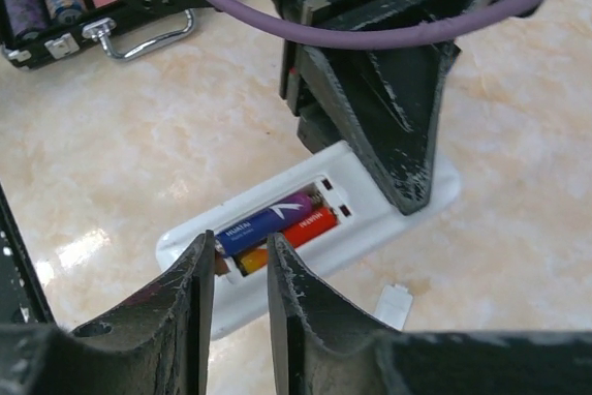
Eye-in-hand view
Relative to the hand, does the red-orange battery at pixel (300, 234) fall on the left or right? right
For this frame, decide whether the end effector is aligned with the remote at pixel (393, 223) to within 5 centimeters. nope
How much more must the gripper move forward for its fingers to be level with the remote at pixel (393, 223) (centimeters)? 2.5 centimeters
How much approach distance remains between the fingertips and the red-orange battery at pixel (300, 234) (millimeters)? 19 millimeters
